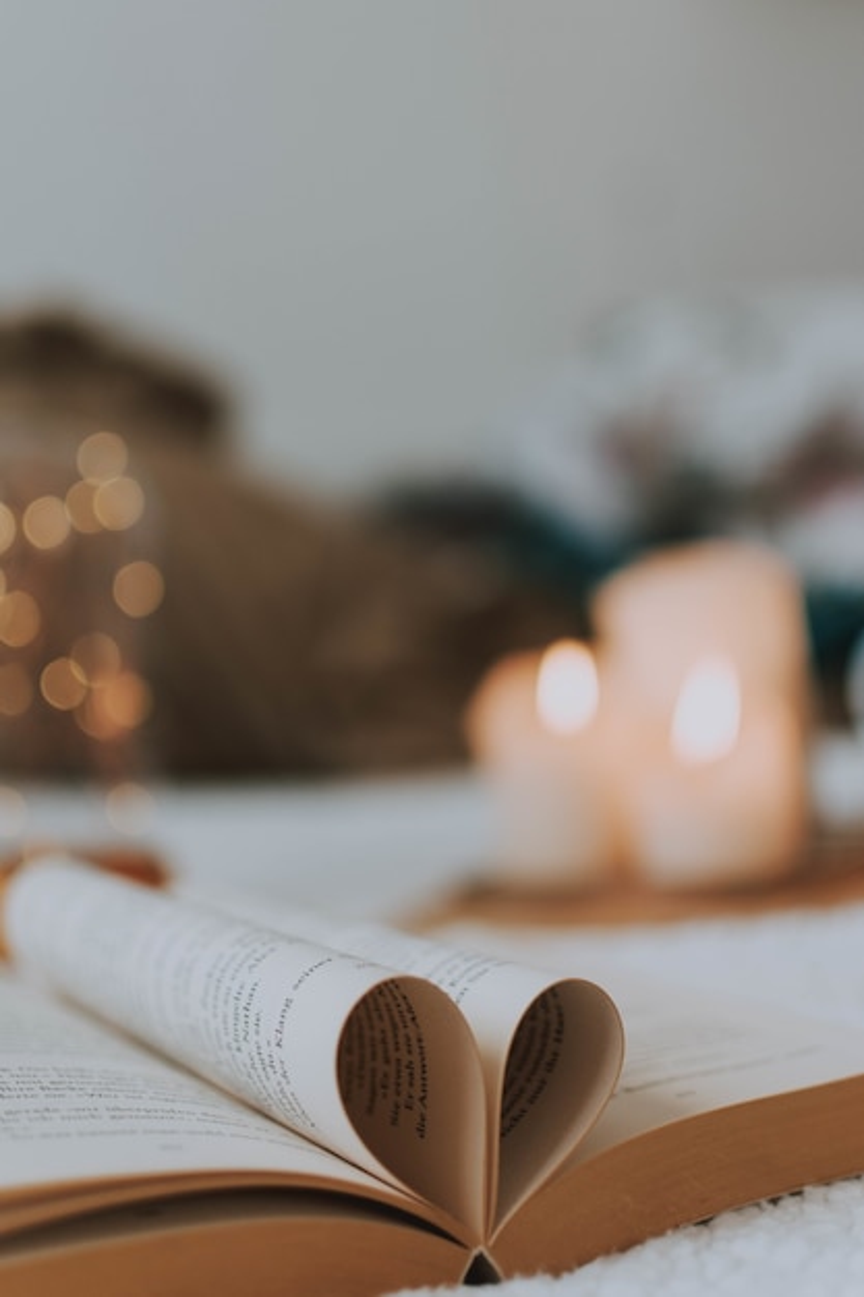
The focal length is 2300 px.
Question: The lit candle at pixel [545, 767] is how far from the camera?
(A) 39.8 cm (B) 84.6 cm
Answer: B

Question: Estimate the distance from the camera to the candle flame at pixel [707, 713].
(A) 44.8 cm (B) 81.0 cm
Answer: B

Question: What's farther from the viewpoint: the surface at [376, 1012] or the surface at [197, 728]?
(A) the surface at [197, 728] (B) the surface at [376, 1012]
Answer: A

